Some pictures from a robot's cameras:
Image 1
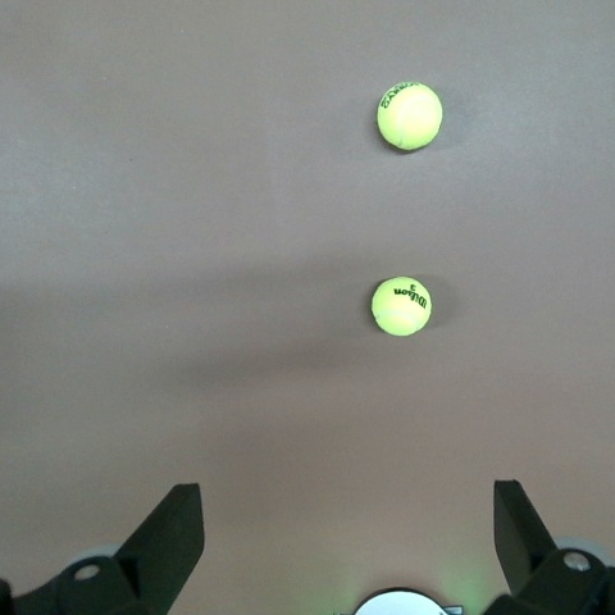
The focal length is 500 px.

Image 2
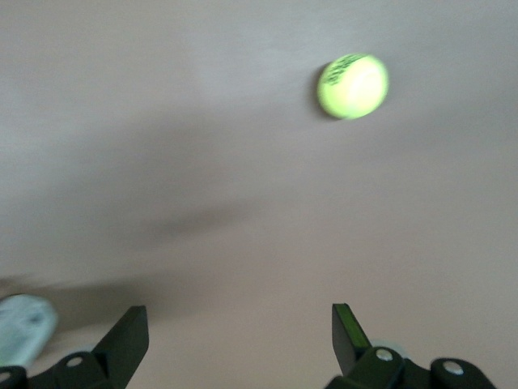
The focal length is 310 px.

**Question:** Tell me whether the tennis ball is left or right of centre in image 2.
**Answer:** right

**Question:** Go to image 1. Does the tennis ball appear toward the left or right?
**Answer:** right

